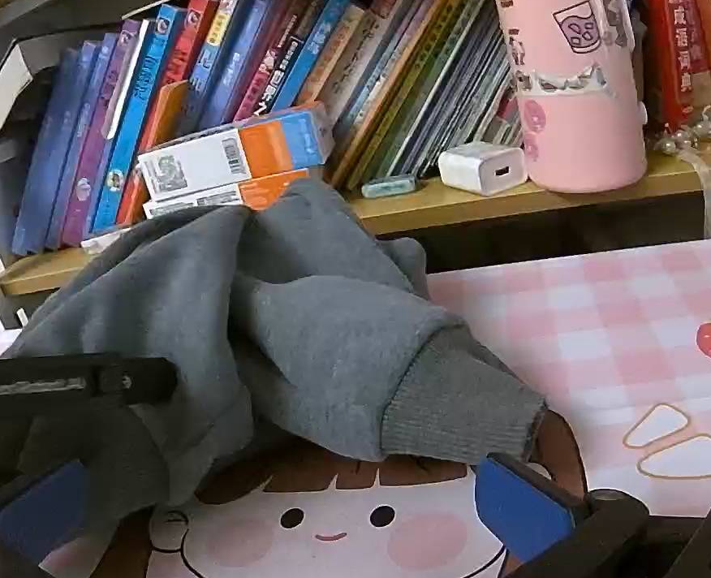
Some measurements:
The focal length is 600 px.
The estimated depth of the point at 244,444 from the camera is 0.24 meters.
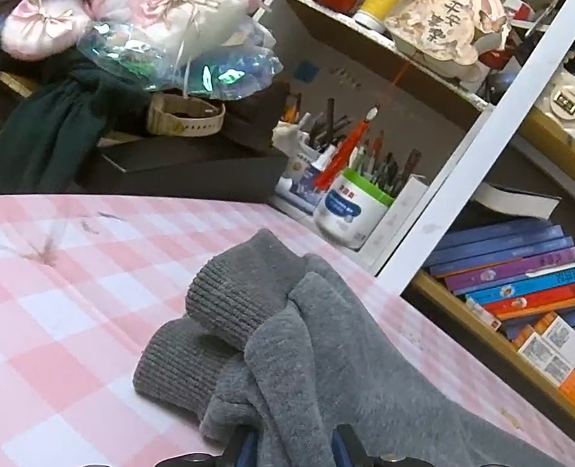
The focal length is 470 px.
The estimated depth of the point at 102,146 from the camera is 0.39 meters.
